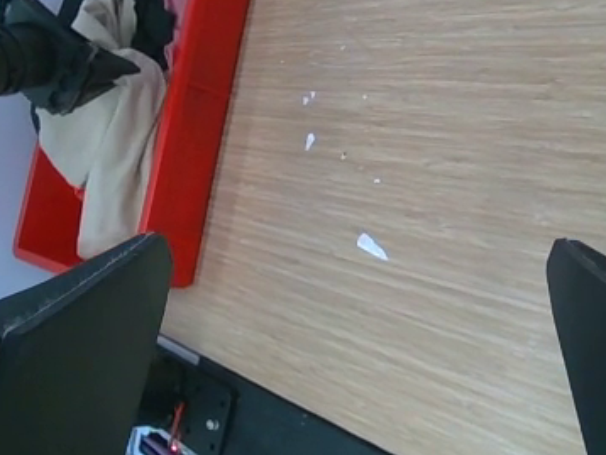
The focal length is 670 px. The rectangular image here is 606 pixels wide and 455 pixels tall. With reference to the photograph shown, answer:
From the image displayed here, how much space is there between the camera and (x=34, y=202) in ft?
2.766

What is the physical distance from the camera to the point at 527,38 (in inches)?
17.78

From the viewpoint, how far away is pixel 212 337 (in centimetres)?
67.0

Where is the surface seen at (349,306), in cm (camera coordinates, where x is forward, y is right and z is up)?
(54.6, 3.9, -6.4)

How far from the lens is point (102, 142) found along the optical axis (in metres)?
0.695

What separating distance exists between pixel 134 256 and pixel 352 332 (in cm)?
42.1

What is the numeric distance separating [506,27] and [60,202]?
610 mm

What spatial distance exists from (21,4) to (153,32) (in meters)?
0.172

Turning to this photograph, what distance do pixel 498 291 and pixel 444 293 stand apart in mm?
45

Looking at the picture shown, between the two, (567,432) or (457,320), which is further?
(457,320)

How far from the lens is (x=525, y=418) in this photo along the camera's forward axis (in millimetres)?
426

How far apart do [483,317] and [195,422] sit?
12.88 inches

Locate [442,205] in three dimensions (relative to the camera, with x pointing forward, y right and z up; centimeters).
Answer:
(49.0, 10.5, 1.6)

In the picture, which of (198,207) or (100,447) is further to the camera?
(198,207)

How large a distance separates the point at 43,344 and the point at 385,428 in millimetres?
442

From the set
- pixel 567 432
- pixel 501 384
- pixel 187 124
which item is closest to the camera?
pixel 567 432

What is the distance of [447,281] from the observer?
47.9 centimetres

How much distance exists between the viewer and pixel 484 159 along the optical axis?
1.530ft

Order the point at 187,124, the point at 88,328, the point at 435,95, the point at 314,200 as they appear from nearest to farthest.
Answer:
the point at 88,328
the point at 435,95
the point at 314,200
the point at 187,124

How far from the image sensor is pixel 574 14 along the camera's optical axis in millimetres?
426

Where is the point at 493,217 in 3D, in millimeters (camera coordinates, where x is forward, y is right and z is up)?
(457, 134, 7)

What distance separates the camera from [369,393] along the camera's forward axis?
0.521m
